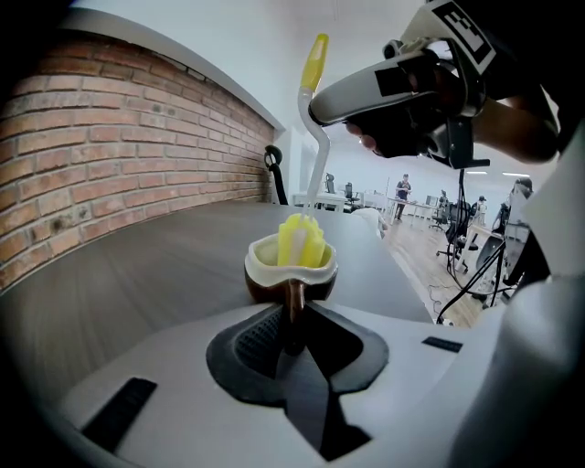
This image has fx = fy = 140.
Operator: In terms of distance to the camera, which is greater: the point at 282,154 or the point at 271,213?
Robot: the point at 282,154
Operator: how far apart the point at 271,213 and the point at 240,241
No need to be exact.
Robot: ~0.28m
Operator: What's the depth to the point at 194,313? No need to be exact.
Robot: ~0.12m
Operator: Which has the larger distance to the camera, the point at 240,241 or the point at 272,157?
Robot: the point at 272,157
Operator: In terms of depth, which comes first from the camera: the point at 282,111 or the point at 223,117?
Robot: the point at 223,117
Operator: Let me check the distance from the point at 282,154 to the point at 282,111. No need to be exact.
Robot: ~0.40m
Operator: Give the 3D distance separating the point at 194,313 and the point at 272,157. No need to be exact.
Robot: ~1.15m
